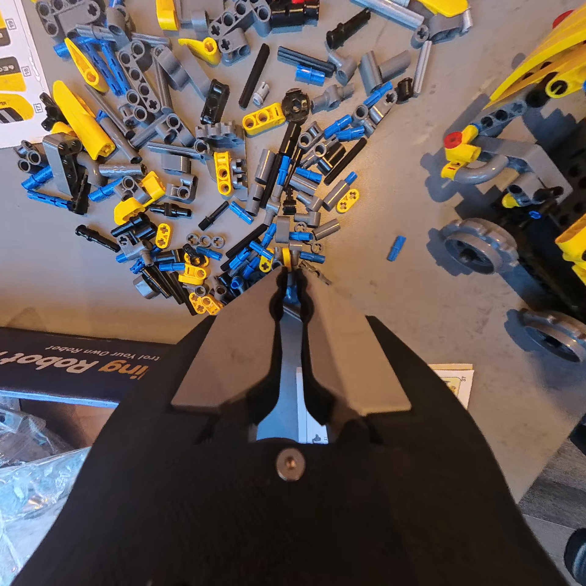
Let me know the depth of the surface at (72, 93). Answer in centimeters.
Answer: Looks like 13.2 cm.
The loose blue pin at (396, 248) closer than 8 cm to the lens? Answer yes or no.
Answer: No
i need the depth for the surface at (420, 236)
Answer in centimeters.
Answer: 15.6 cm, roughly.
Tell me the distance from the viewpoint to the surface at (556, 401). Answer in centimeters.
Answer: About 18.3 cm from the camera.
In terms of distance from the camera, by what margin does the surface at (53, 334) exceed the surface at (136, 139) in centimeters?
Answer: Around 3.1 cm, I think.
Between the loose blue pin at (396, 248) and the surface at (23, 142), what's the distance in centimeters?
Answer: That's roughly 22.4 cm.
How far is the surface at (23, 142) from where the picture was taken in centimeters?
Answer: Its depth is about 13.8 cm.
